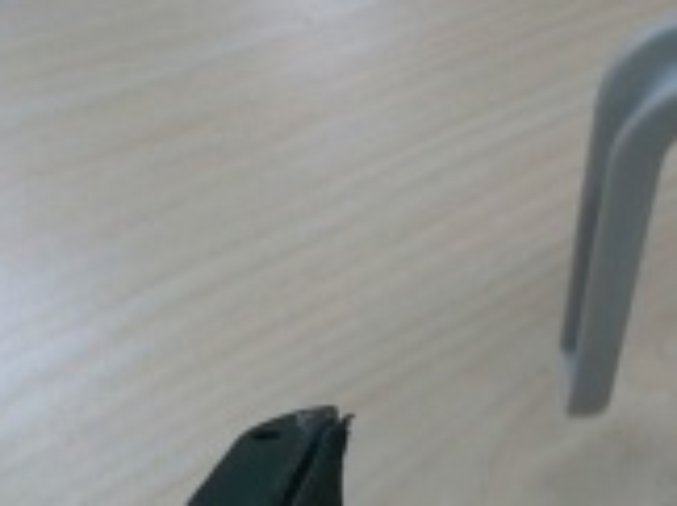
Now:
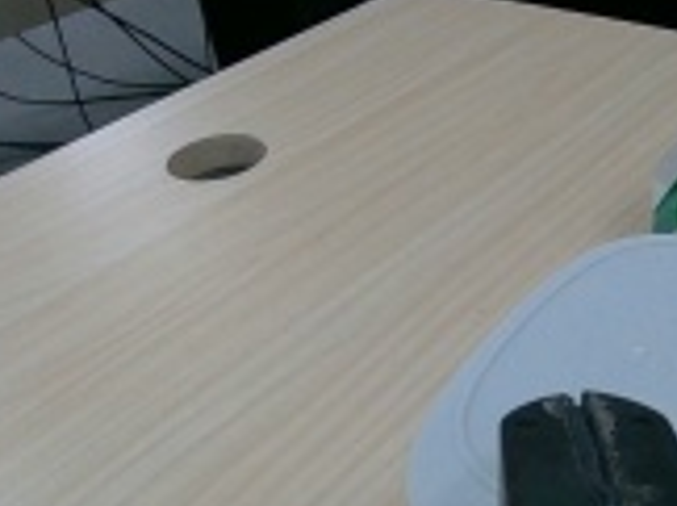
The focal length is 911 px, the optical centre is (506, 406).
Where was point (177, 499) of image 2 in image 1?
[489, 191]
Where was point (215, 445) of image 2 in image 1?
[527, 153]
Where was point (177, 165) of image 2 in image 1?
out of view
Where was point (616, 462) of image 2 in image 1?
on the gripper
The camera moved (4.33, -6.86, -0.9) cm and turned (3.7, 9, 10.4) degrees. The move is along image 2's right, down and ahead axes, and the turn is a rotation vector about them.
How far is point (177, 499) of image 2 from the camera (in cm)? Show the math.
In image 1: (489, 191)
Lens distortion: small
Corrected for the turn = (489, 191) rotated by (-3.7, -9, -10.4) degrees = (312, 268)
Disparity in y = 268 - 499 = -231 px
Pixels from centre = 268 - 406 = -138 px
Depth = (focal length * move down - pixels from centre * move ahead) / disparity = (911 * (-6.86) - (-138) * (-0.9)) / (-231) = (-6249.46 - 124.2) / (-231) = -6373.66 / (-231) = 27.6 cm
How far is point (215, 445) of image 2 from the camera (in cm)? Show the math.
In image 1: (527, 153)
Lens distortion: small
Corrected for the turn = (527, 153) rotated by (-3.7, -9, -10.4) degrees = (344, 226)
Disparity in y = 226 - 445 = -219 px
Pixels from centre = 226 - 406 = -180 px
Depth = (focal length * move down - pixels from centre * move ahead) / disparity = (911 * (-6.86) - (-180) * (-0.9)) / (-219) = (-6249.46 - 162) / (-219) = -6411.46 / (-219) = 29.3 cm
